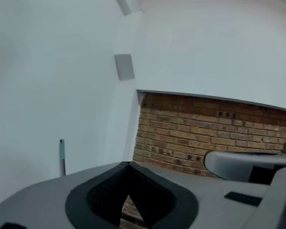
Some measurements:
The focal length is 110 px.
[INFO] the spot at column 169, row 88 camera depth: 81 centimetres.
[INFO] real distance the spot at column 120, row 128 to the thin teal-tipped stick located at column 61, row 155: 47 centimetres.
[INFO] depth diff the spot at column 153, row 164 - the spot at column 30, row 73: 70 centimetres.
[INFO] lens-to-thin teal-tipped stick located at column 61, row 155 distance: 44 centimetres.
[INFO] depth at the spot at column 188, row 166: 88 centimetres.
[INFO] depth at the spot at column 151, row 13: 89 centimetres.
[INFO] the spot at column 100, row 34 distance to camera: 56 centimetres.
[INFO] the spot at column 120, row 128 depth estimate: 84 centimetres.
